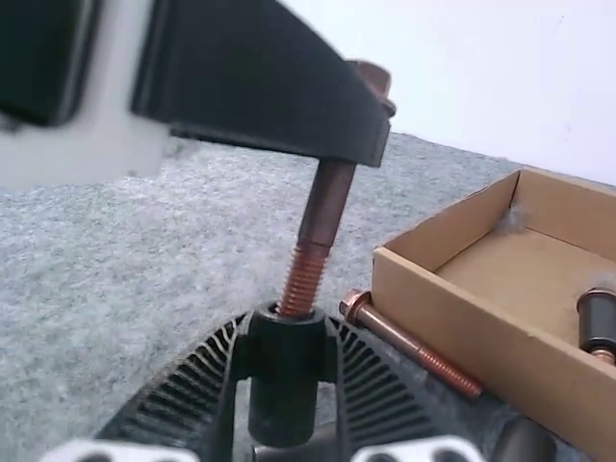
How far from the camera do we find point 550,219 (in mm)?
289

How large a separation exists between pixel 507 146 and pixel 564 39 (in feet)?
0.347

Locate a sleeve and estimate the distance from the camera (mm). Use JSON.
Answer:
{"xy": [281, 386], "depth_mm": 114}

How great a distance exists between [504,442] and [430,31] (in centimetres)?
40.8

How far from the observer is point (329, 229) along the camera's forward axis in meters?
0.117

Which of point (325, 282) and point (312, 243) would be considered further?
point (325, 282)

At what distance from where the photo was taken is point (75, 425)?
16.7cm

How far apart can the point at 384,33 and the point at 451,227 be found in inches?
12.32

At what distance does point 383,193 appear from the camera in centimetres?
36.3

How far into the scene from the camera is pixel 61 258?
26.9 cm

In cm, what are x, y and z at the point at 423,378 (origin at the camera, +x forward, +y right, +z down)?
(19.0, 4.6, 6.4)

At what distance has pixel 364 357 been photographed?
105mm

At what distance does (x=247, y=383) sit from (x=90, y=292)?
120 mm

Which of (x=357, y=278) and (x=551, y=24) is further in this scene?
(x=551, y=24)

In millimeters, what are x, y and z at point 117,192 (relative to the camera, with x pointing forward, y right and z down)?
(355, -163, -32)

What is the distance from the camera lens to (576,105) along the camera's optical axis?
0.390 metres

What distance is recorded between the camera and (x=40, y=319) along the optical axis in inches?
8.68

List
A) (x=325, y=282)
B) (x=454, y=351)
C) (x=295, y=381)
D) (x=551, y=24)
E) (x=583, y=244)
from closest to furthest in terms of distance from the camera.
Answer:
(x=295, y=381)
(x=454, y=351)
(x=325, y=282)
(x=583, y=244)
(x=551, y=24)
